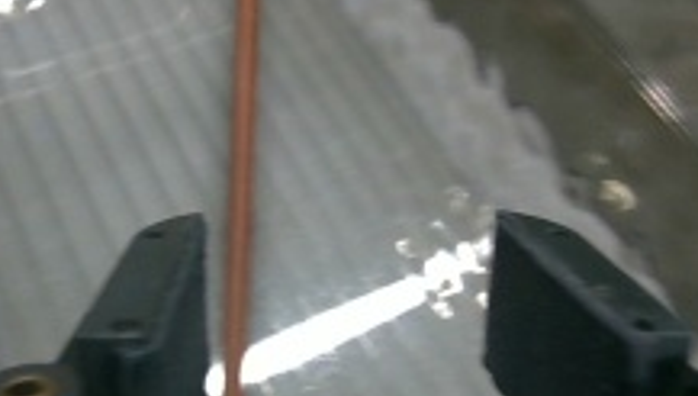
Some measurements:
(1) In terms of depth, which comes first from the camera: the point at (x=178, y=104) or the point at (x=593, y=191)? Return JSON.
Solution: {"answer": "point at (x=593, y=191)"}
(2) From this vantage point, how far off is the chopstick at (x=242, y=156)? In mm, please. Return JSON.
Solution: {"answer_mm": 214}
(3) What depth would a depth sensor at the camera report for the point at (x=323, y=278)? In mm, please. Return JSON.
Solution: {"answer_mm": 200}
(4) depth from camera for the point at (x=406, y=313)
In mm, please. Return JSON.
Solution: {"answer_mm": 200}
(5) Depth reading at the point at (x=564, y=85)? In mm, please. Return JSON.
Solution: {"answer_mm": 180}
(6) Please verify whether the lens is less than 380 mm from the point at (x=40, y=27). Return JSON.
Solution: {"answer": true}
